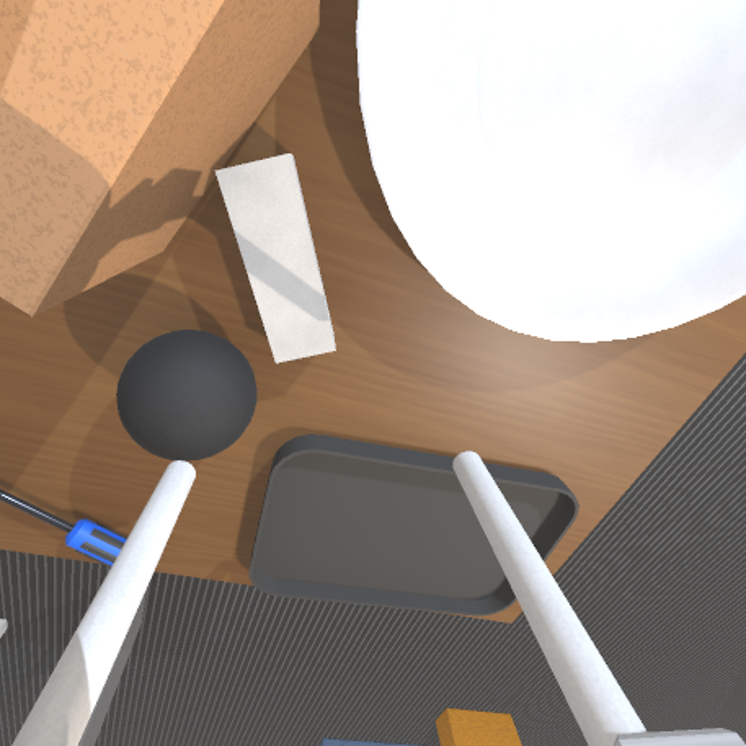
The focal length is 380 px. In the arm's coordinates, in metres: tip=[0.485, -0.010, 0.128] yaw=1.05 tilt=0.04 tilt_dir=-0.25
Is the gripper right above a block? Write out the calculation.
Block: pixel (279, 255)
Spot straight below the gripper: (321, 358)
Gap right in the image ≈ -0.017 m
Gap up in the image ≈ 0.060 m
Image right, in the arm's axes = (cos(yaw), sin(yaw)) = (cos(1.05), sin(1.05)) = (0.498, 0.867)
Image up, in the arm's axes = (-sin(yaw), cos(yaw)) = (-0.867, 0.498)
Move = gap right × image right + gap up × image up = -0.017 × (0.498, 0.867) + 0.060 × (-0.867, 0.498) = (-0.060, 0.015) m
Target = tip + move = (0.485, -0.010) + (-0.060, 0.015) = (0.425, 0.005) m
Length of the move = √((-0.060)² + 0.015²) = 0.062 m
Lined up (within 0.02 m)? 0.062 ≥ 0.02, so no
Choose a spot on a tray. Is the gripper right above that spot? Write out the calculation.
Tray: pixel (392, 528)
Spot straight below the gripper: (321, 358)
Gap right in the image ≈ 0.048 m
Gap up in the image ≈ -0.135 m
Image right, in the arm's axes = (cos(yaw), sin(yaw)) = (cos(1.05), sin(1.05)) = (0.498, 0.867)
Image up, in the arm's axes = (-sin(yaw), cos(yaw)) = (-0.867, 0.498)
Move = gap right × image right + gap up × image up = 0.048 × (0.498, 0.867) + (-0.135) × (-0.867, 0.498) = (0.141, -0.026) m
Target = tip + move = (0.485, -0.010) + (0.141, -0.026) = (0.626, -0.036) m
Length of the move = √(0.141² + (-0.026)²) = 0.143 m
Lined up (within 0.02 m)? 0.143 ≥ 0.02, so no
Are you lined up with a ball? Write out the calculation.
Ball: pixel (186, 395)
Spot straight below the gripper: (321, 358)
Gap right in the image ≈ -0.055 m
Gap up in the image ≈ 0.012 m (measured parallel to the ground, though from here the point appears below the landing spot)
Image right, in the arm's axes = (cos(yaw), sin(yaw)) = (cos(1.05), sin(1.05)) = (0.498, 0.867)
Image up, in the arm's axes = (-sin(yaw), cos(yaw)) = (-0.867, 0.498)
Move = gap right × image right + gap up × image up = -0.055 × (0.498, 0.867) + 0.012 × (-0.867, 0.498) = (-0.038, -0.042) m
Target = tip + move = (0.485, -0.010) + (-0.038, -0.042) = (0.447, -0.052) m
Length of the move = √((-0.038)² + (-0.042)²) = 0.057 m
Lined up (within 0.02 m)? 0.057 ≥ 0.02, so no
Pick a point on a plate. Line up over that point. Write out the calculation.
Plate: pixel (583, 106)
Spot straight below the gripper: (321, 358)
Gap right in the image ≈ 0.113 m
Gap up in the image ≈ 0.117 m
Image right, in the arm's axes = (cos(yaw), sin(yaw)) = (cos(1.05), sin(1.05)) = (0.498, 0.867)
Image up, in the arm's axes = (-sin(yaw), cos(yaw)) = (-0.867, 0.498)
Move = gap right × image right + gap up × image up = 0.113 × (0.498, 0.867) + 0.117 × (-0.867, 0.498) = (-0.045, 0.156) m
Target = tip + move = (0.485, -0.010) + (-0.045, 0.156) = (0.440, 0.146) m
Length of the move = √((-0.045)² + 0.156²) = 0.162 m
Lined up already (within 0.02 m)? 0.162 ≥ 0.02, so no
